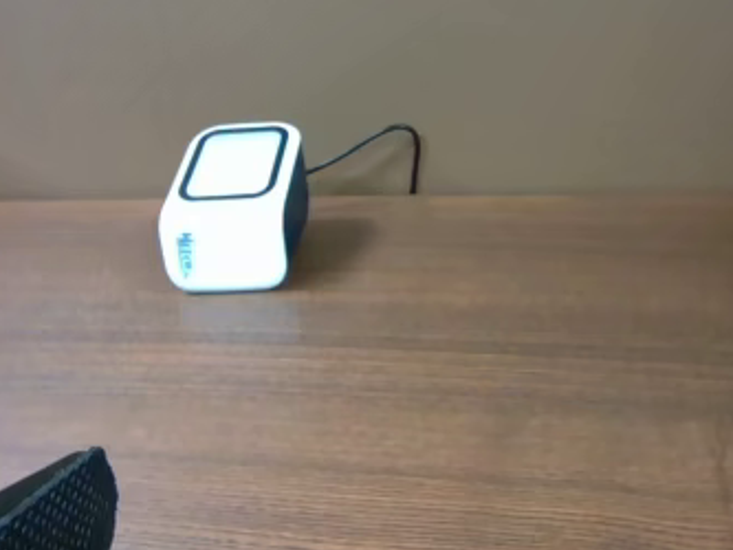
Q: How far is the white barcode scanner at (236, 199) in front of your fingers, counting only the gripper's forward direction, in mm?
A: Looks like 385 mm.
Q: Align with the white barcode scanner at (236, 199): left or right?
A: The answer is left.
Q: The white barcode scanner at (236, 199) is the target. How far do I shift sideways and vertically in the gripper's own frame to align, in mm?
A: You'd move 156 mm left and 117 mm down.
